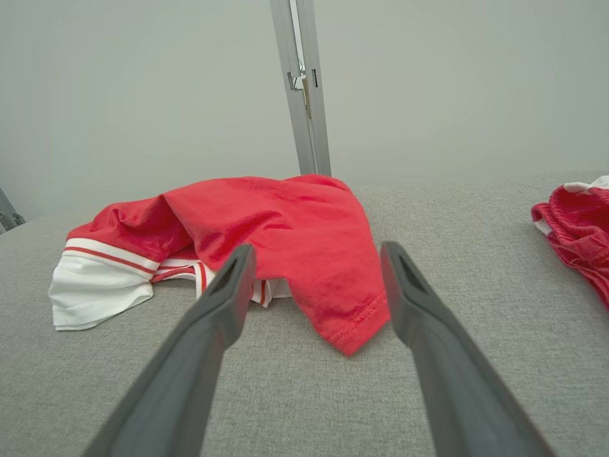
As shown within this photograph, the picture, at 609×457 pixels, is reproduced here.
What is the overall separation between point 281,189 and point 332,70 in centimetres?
42.7

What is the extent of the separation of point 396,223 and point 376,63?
42.7 centimetres

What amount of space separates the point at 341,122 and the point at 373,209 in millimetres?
378

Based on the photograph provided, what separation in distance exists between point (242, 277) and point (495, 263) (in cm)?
24.8

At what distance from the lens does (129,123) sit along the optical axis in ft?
2.521

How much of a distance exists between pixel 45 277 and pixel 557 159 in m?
0.906

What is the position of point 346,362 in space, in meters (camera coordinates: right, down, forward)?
(0.028, 0.089, 0.207)

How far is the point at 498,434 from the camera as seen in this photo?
0.178 ft

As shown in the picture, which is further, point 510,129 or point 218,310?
point 510,129

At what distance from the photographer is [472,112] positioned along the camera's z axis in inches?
24.85

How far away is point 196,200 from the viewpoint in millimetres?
273

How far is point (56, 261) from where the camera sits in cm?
38.0

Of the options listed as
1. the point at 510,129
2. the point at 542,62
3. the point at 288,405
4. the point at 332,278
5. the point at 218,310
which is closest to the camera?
the point at 218,310

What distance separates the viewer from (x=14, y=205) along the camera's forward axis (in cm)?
98.1

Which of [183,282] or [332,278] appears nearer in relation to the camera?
[332,278]

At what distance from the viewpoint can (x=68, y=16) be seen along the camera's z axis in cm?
65.7

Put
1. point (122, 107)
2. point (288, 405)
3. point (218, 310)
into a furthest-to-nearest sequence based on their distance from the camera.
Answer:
1. point (122, 107)
2. point (288, 405)
3. point (218, 310)

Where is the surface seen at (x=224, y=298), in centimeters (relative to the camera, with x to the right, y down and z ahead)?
(-2.1, 1.9, 8.3)

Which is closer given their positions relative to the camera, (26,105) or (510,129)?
(510,129)

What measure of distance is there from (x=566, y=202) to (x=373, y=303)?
195 millimetres

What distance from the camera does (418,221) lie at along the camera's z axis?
1.097 ft

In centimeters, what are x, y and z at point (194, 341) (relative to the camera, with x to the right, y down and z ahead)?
(-2.5, 2.6, 7.0)

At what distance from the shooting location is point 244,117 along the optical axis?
2.346ft
